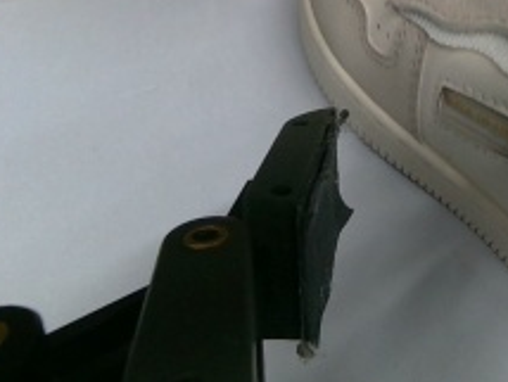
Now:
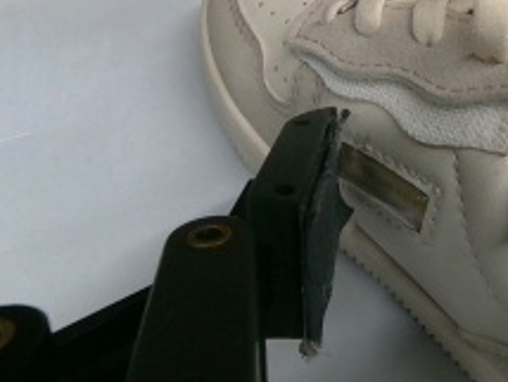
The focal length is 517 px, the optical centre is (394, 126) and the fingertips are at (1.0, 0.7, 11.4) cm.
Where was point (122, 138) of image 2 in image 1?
[230, 93]
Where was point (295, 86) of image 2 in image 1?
[398, 40]
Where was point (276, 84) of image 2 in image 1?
[379, 40]
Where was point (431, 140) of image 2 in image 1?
out of view
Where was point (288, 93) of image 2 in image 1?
[391, 47]
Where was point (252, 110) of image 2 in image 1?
[354, 64]
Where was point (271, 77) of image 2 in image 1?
[375, 34]
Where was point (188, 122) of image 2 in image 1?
[287, 79]
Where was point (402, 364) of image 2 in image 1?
[472, 288]
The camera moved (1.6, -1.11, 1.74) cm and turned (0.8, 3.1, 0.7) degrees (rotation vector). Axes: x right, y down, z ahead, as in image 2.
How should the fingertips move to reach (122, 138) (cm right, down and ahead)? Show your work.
Match in image 1: (230, 93)
Lens distortion: small
Without the rotation = (230, 93) rotated by (-0.8, -3.1, -0.7) degrees = (198, 102)
Disparity in x = 198 − 122 = 76 px
Pixels from centre = 198 − 394 = -196 px
Depth = (focal length × move right − pixels from centre × move ahead) ÷ disparity = (517 × 1.6 − (-196) × 1.74) ÷ 76 = (827.2 − (-341.04)) ÷ 76 = 1168.24 ÷ 76 = 15.4 cm
Right of the camera = (x − centre x) × depth ÷ focal length = (122 − 394) × 15.4 ÷ 517 = -8.1 cm
Down from the camera = (y − centre y) × depth ÷ focal length = (138 − 126) × 15.4 ÷ 517 = 0.4 cm
Offset = (right, down, depth) − fingertips = (-8.1, 0.4, 15.4) − (1.0, 0.7, 11.4) = (-9.1, -0.3, 4.0) cm
Between the fingers? no
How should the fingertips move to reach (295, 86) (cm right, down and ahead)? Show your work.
Match in image 1: (398, 40)
Lens distortion: small
Without the rotation = (398, 40) rotated by (-0.8, -3.1, -0.7) degrees = (369, 47)
Disparity in x = 369 − 295 = 74 px
Pixels from centre = 369 − 394 = -25 px
Depth = (focal length × move right − pixels from centre × move ahead) ÷ disparity = (517 × 1.6 − (-25) × 1.74) ÷ 74 = (827.2 − (-43.5)) ÷ 74 = 870.7 ÷ 74 = 11.8 cm
Right of the camera = (x − centre x) × depth ÷ focal length = (295 − 394) × 11.8 ÷ 517 = -2.3 cm
Down from the camera = (y − centre y) × depth ÷ focal length = (86 − 126) × 11.8 ÷ 517 = -0.9 cm
Offset = (right, down, depth) − fingertips = (-2.3, -0.9, 11.8) − (1.0, 0.7, 11.4) = (-3.3, -1.6, 0.4) cm
Between the fingers? maybe
